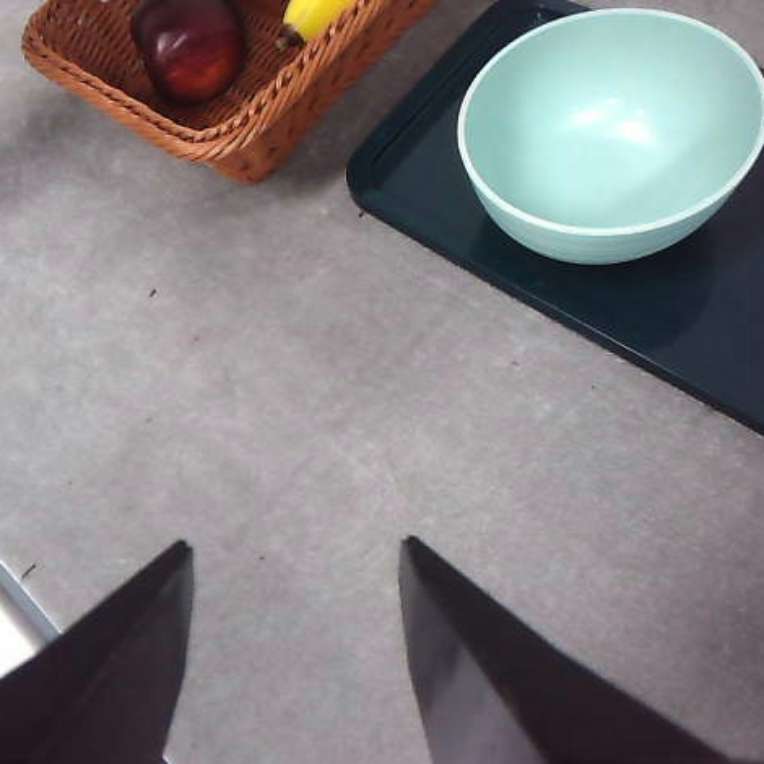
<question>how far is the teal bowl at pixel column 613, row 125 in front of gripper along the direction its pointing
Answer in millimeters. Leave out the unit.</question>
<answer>274</answer>
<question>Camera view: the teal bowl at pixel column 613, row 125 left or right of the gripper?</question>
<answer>right</answer>
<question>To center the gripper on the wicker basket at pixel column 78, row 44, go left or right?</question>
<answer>left</answer>
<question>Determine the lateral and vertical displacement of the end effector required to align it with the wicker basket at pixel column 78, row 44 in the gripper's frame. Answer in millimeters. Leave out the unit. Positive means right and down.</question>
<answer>(-130, -105)</answer>
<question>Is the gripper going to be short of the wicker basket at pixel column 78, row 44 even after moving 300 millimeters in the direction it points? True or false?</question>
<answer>True</answer>
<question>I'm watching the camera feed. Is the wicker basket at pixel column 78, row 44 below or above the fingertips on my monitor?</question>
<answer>Above</answer>
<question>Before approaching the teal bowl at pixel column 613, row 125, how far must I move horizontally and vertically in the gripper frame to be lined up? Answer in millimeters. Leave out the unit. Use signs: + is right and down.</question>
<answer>(155, -61)</answer>
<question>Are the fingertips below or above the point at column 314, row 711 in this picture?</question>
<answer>Above</answer>
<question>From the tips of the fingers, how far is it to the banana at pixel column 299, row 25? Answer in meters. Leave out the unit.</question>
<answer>0.354</answer>
